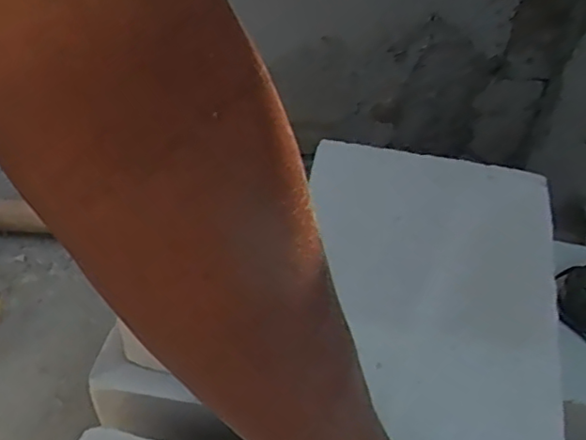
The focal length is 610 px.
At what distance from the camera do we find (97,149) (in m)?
0.17

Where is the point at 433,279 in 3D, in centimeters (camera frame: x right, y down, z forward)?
(11.3, 4.8, 48.9)

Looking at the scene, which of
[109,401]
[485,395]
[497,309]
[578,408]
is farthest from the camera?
[109,401]

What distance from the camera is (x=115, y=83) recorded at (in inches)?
6.42

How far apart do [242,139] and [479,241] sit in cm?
36.0

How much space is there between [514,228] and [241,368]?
0.36 meters

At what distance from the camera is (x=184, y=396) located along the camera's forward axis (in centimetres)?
60.1

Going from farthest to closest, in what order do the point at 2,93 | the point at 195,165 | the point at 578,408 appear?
the point at 578,408 → the point at 195,165 → the point at 2,93

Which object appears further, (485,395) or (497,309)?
(497,309)

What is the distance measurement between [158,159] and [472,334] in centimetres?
33.9

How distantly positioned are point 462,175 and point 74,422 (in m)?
0.66

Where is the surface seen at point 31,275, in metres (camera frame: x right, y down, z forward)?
(-0.477, 0.100, 1.107)

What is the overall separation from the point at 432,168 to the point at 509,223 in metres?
0.08

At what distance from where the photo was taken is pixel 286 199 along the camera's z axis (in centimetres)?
20.4

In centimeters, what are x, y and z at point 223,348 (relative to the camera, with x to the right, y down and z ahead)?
(-2.5, 4.6, 21.6)

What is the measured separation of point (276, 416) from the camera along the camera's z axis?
0.794 ft

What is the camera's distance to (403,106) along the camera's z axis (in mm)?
1343

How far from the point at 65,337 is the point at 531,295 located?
0.78 m

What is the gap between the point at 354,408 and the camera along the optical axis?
0.882 ft

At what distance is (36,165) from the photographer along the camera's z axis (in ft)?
0.58

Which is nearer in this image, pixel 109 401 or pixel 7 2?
pixel 7 2

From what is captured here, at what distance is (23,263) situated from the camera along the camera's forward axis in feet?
3.68

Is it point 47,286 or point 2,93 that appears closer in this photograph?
point 2,93
